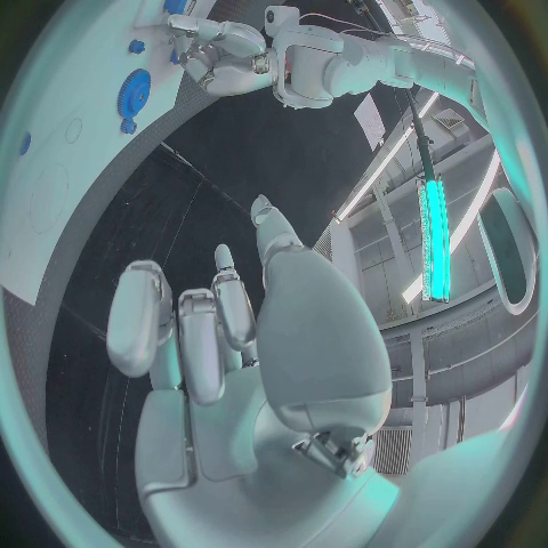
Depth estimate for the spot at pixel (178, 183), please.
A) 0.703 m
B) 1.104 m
A
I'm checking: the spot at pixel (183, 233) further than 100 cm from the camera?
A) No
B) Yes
A
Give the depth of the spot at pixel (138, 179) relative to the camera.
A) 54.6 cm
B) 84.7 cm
A
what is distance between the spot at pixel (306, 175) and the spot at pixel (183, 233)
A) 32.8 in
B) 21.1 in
A
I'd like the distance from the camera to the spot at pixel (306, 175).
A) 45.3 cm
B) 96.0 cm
B
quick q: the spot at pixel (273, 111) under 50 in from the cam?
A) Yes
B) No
A
